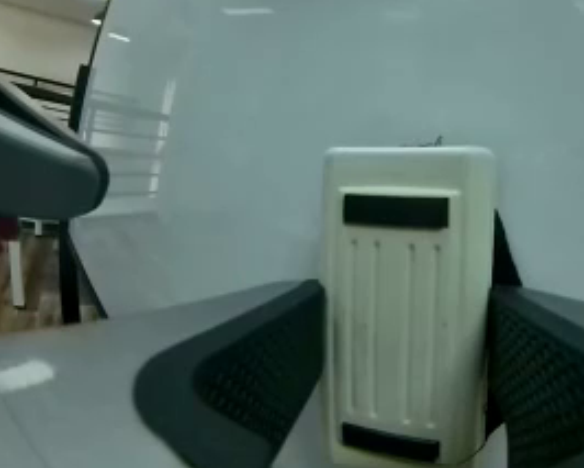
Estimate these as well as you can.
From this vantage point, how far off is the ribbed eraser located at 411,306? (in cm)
Roughly 9.2 cm
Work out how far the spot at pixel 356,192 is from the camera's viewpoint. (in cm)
Roughly 9.7 cm
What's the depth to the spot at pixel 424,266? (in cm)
Roughly 8.8 cm
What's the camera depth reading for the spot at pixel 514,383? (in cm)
Roughly 7.3 cm
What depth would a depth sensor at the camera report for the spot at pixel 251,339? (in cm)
Roughly 7.9 cm
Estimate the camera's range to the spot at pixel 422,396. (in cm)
Roughly 9.5 cm
